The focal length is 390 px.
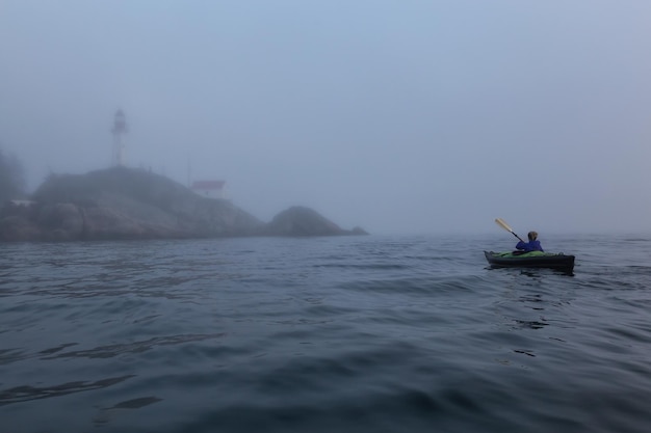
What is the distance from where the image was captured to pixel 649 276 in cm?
1336

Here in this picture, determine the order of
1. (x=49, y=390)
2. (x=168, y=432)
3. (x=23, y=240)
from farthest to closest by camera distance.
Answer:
(x=23, y=240), (x=49, y=390), (x=168, y=432)

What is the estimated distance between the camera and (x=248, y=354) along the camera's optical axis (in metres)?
5.43

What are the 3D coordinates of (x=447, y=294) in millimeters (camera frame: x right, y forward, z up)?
(3294, 10414, -2102)

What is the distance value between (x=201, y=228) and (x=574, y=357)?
58000mm

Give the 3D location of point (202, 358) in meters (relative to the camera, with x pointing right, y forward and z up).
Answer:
(-1.68, 5.27, -1.94)

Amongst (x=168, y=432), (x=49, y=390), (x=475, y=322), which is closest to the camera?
(x=168, y=432)

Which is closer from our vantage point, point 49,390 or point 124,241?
point 49,390

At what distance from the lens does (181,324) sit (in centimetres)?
709

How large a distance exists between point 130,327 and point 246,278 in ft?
20.9

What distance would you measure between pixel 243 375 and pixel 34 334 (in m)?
4.20

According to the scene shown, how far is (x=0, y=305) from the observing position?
28.1 ft

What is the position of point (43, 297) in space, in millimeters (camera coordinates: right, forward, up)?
(-6960, 9523, -2000)

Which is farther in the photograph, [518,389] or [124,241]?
[124,241]

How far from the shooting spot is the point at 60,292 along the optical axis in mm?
10273

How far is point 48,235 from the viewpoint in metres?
40.6

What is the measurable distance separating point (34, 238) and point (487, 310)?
4600 cm

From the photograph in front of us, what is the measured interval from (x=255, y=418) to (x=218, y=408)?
44 centimetres

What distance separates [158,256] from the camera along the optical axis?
21.9 metres

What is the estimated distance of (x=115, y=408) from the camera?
382cm

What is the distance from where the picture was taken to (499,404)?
3.92m

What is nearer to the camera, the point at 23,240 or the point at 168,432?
the point at 168,432

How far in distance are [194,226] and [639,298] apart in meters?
56.6
